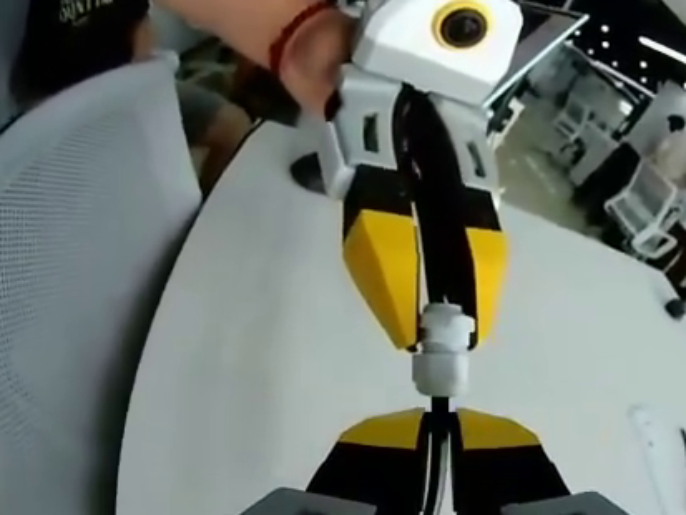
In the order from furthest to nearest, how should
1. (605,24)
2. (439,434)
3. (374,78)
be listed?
(605,24), (374,78), (439,434)

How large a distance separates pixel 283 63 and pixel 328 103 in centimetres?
7.4

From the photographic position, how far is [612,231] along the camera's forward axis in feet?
7.166

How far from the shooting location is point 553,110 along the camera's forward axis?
12.590ft

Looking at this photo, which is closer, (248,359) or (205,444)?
(205,444)

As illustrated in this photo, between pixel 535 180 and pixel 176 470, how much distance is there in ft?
11.710

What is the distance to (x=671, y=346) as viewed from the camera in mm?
493

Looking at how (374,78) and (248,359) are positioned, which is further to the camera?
(248,359)

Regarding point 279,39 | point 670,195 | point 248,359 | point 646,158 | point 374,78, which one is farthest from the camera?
point 646,158

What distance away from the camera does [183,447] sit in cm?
20.4

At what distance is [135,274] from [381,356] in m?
0.238

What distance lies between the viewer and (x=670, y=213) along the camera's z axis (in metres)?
1.784

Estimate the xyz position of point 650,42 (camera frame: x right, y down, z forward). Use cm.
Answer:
(388.1, -293.9, 264.8)

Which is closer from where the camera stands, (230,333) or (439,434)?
(439,434)

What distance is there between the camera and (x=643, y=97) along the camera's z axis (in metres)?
2.984

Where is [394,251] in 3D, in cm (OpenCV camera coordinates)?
(1.8, -0.2, 12.0)

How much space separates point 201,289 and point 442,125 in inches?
9.61

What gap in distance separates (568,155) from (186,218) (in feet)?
15.071

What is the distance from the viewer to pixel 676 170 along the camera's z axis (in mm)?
1755

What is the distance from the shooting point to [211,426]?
223mm

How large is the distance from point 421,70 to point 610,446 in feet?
1.476

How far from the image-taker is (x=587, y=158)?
11.079 feet

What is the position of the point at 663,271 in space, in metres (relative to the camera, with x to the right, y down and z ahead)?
(2.377, 0.144, 1.838)
